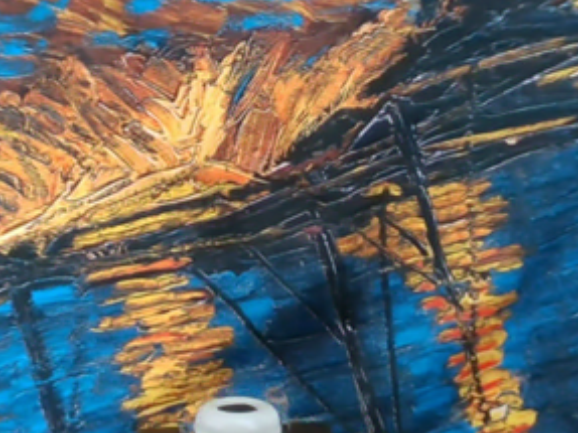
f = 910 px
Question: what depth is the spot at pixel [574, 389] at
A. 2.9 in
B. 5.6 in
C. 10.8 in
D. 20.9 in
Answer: D

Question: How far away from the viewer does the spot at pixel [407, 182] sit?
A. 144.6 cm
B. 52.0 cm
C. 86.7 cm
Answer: B

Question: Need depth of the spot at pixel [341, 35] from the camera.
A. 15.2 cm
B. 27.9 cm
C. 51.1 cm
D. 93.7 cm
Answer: C

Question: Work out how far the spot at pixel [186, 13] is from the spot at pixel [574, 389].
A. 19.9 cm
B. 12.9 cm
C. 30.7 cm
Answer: C

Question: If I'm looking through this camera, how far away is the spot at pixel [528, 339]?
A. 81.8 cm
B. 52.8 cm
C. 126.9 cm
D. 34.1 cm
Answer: B

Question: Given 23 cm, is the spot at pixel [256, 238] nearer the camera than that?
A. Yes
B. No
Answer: B

